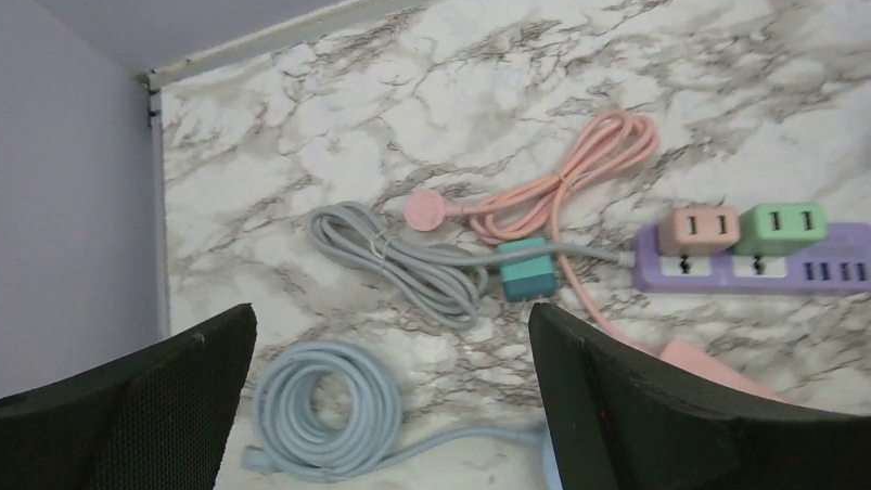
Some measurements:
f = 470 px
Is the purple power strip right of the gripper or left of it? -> right
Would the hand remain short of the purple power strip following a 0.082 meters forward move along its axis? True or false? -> true
